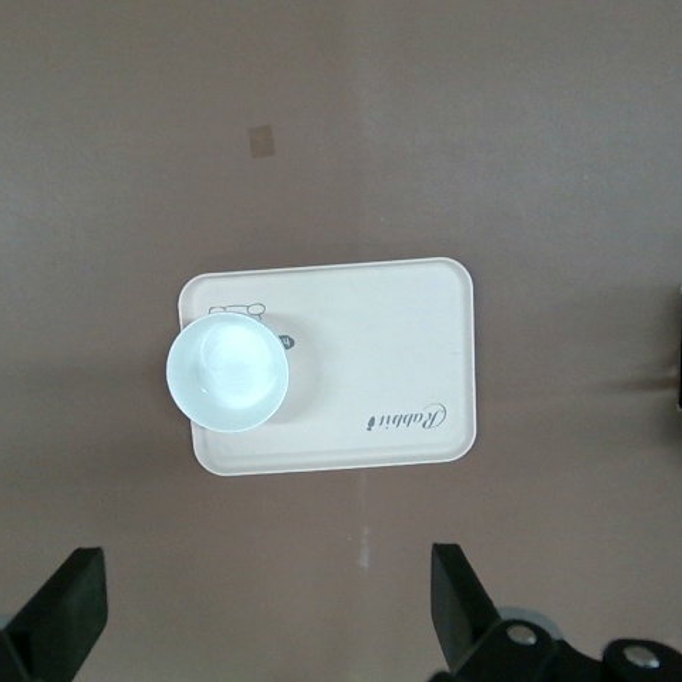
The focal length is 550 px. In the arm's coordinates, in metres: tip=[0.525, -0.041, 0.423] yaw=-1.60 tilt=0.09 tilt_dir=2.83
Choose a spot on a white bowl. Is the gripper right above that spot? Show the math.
White bowl: at (226, 368)
Spot straight below the gripper: (306, 334)
Gap right in the image ~ -0.083 m
Gap up in the image ~ -0.032 m
Image right, in the arm's axes = (cos(yaw), sin(yaw)) = (cos(-1.60), sin(-1.60)) = (-0.029, -1.000)
Image up, in the arm's axes = (-sin(yaw), cos(yaw)) = (1.000, -0.029)
Move = gap right * image right + gap up * image up = -0.083 * (-0.029, -1.000) + (-0.032) * (1.000, -0.029) = (-0.030, 0.084) m
Goal = tip + move = (0.525, -0.041) + (-0.030, 0.084) = (0.495, 0.043) m
Length of the move = sqrt((-0.030)**2 + 0.084**2) = 0.089 m
Lined up (within 0.02 m)? 0.089 >= 0.02, so no
